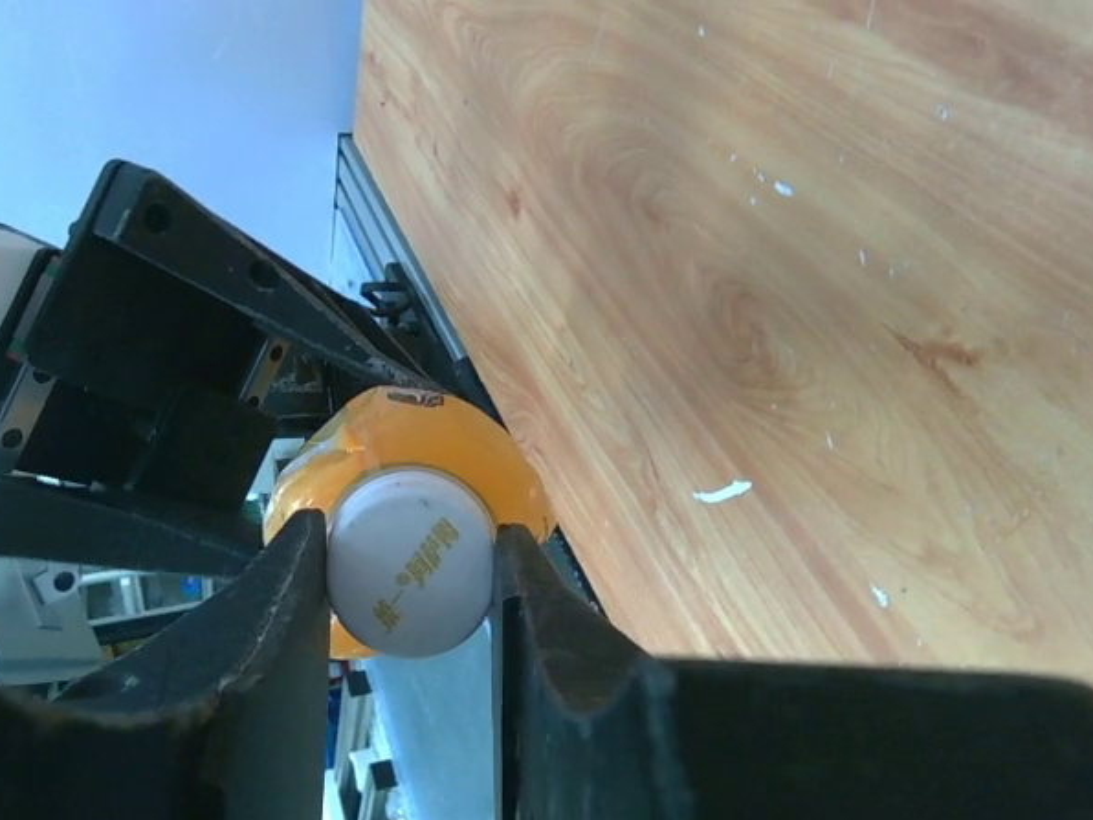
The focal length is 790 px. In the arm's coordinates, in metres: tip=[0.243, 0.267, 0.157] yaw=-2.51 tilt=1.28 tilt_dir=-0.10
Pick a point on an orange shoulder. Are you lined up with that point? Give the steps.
Orange shoulder: pixel (497, 459)
Going straight down, the gripper lands at: (953, 464)
Offset right in the image ≈ -0.006 m
Offset up in the image ≈ 0.012 m
Image right, in the arm's axes = (cos(yaw), sin(yaw)) = (cos(-2.51), sin(-2.51)) = (-0.807, -0.590)
Image up, in the arm's axes = (-sin(yaw), cos(yaw)) = (0.590, -0.807)
Move = offset right · image right + offset up · image up = -0.006 · (-0.807, -0.590) + 0.012 · (0.590, -0.807) = (0.012, -0.006) m
New position = tip + move = (0.243, 0.267) + (0.012, -0.006) = (0.255, 0.261) m
Distance to move = √(0.012² + (-0.006)²) = 0.013 m
Lined up (within 0.02 m)? 0.013 < 0.02, so yes
